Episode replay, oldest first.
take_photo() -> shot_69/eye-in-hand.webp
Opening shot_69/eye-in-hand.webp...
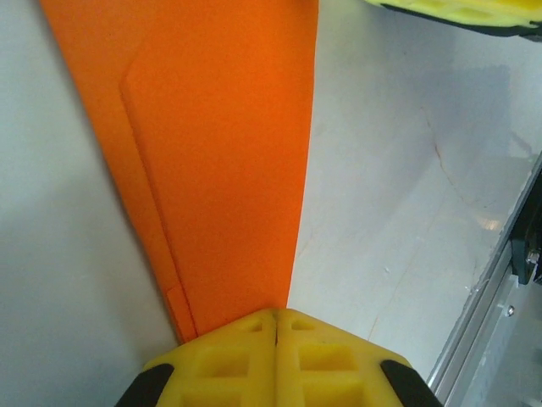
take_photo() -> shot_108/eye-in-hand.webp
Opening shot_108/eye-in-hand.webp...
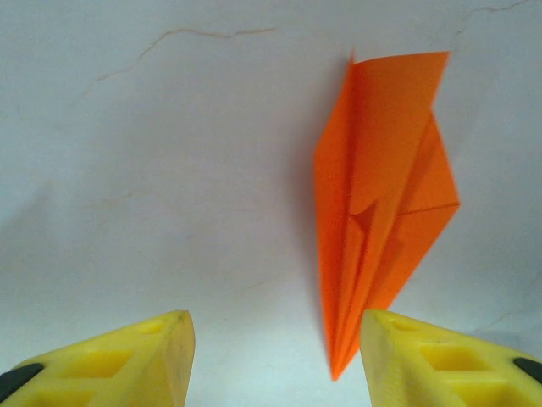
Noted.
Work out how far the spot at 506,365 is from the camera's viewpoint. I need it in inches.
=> 2.4
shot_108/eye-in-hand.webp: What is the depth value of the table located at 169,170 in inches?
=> 7.9
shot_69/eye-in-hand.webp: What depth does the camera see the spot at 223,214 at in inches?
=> 2.9
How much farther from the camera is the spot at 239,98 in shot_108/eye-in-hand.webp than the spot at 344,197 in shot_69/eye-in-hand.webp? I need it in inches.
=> 4.2
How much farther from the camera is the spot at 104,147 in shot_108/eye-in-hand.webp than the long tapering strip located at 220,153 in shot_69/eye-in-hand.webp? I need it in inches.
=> 4.8
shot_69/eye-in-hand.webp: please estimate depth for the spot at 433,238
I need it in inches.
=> 6.4
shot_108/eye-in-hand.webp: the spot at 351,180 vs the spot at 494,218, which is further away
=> spot at 494,218
